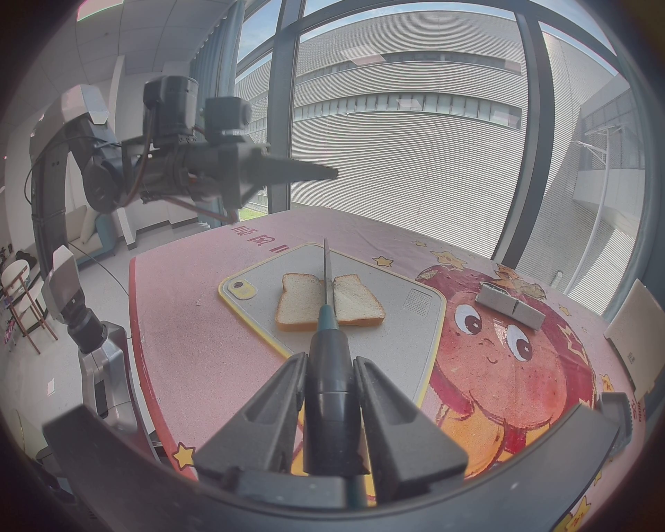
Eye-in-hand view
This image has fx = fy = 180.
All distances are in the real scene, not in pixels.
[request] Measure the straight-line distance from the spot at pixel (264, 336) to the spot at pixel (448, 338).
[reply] 194 millimeters.
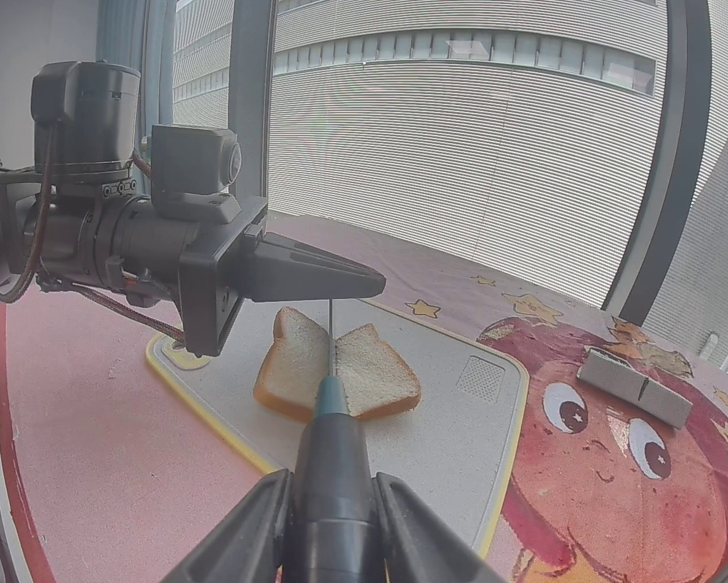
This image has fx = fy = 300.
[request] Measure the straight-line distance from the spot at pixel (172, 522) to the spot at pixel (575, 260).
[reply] 838 millimeters.
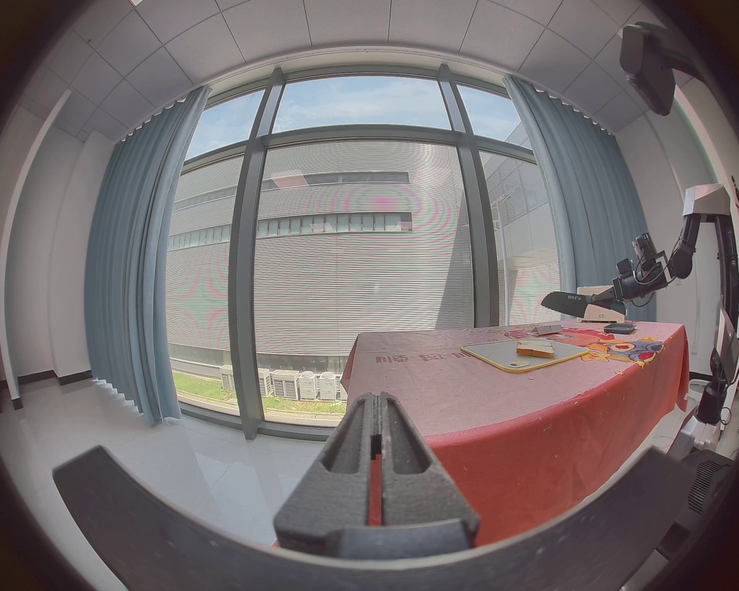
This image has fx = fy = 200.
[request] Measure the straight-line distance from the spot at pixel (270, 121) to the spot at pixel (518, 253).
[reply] 2037 millimeters.
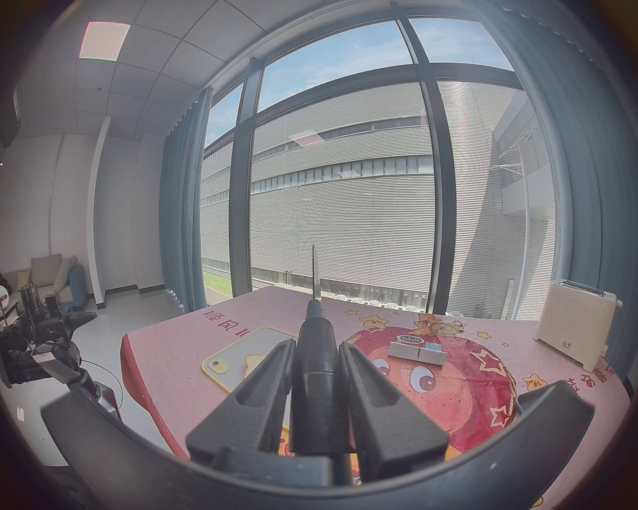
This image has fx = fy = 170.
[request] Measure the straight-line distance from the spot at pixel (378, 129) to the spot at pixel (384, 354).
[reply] 1094 millimeters.
